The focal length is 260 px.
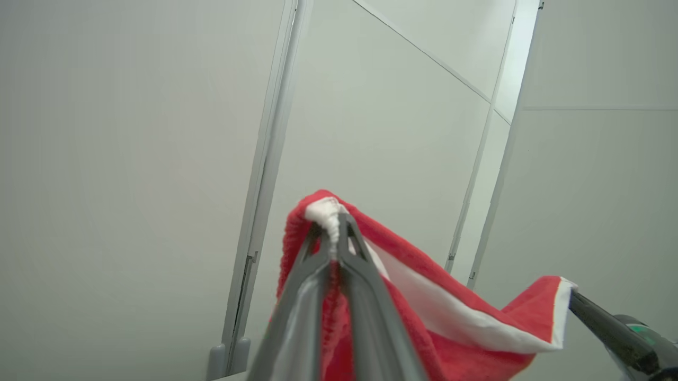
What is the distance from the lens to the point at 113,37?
17.16 inches

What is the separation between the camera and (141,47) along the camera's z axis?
0.464 m

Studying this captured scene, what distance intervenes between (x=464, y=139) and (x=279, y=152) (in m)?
0.921

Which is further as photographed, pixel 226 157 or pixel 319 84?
pixel 319 84

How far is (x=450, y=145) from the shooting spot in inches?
45.03

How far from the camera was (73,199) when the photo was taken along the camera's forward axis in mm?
450

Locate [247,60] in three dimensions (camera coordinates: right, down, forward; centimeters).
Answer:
(-20.8, -32.8, 58.5)

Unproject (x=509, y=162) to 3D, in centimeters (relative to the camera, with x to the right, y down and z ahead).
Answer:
(76.5, -18.5, 114.7)

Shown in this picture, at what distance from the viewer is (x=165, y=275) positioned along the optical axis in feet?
1.873

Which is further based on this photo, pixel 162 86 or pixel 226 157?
pixel 226 157

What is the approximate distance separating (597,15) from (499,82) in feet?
1.304

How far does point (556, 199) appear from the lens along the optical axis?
1.027 m

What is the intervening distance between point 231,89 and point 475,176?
1.119 meters

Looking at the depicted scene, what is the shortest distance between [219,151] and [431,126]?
80.8cm

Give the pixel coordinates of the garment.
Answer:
(424,307)

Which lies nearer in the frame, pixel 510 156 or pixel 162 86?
pixel 162 86

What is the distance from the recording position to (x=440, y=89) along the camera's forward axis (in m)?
1.024

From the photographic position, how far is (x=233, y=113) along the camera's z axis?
593 millimetres
